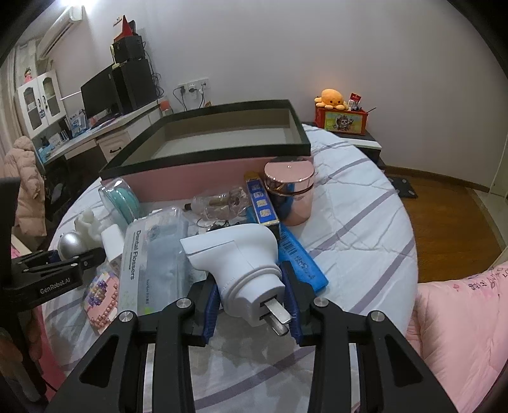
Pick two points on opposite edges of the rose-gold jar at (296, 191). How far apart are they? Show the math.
Physical size ≈ 4.0 cm
Edges: (268, 191), (313, 191)
Size in the image = 313 - 268 = 45 px
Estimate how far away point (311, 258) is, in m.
0.14
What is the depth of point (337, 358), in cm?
4.5
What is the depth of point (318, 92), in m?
1.09
